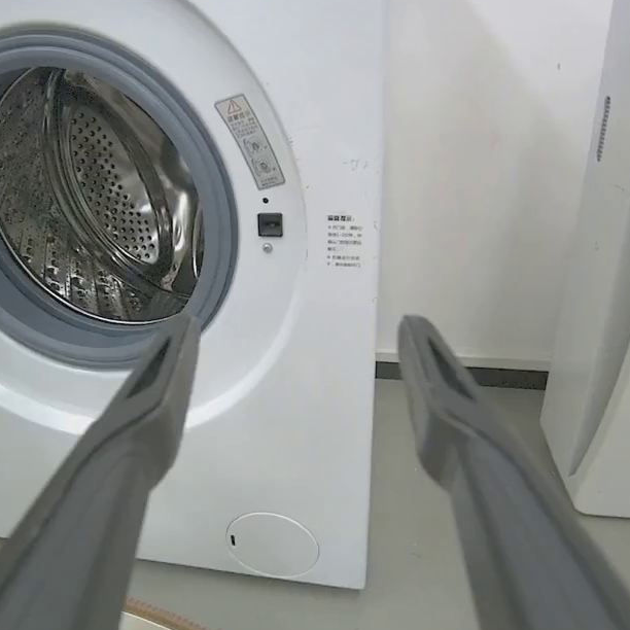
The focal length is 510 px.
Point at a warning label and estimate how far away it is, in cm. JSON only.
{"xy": [234, 107], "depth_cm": 41.8}
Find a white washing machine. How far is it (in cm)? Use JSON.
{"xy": [88, 104], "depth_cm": 82.3}
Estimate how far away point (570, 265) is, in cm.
74.7
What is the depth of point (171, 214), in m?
0.855
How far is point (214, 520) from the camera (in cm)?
59.8
